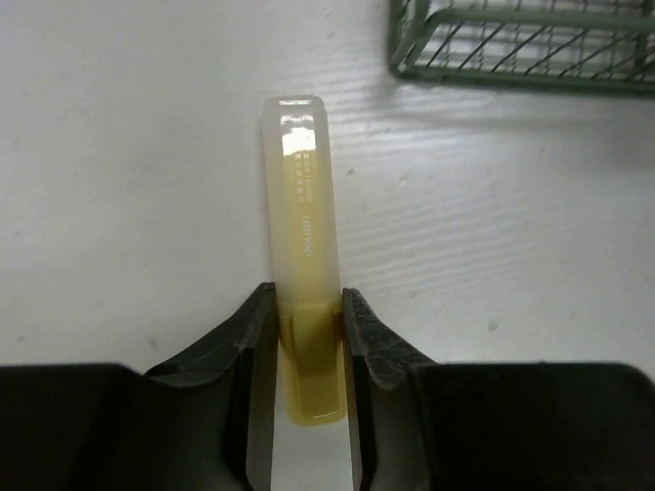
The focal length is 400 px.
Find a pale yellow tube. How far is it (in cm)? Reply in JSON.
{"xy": [299, 184], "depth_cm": 13.9}
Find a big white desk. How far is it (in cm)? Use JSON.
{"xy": [123, 153], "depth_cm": 15.0}
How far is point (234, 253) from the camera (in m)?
0.15
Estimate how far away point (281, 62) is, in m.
0.15
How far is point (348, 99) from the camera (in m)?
0.15
